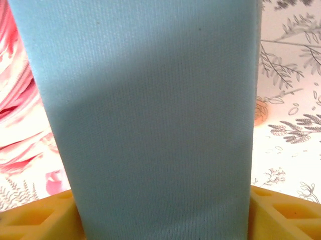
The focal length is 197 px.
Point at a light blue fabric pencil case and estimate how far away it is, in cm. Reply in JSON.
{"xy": [150, 115], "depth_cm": 5.5}
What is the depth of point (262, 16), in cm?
17.7
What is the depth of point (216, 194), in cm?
6.3
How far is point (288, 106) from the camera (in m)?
0.176
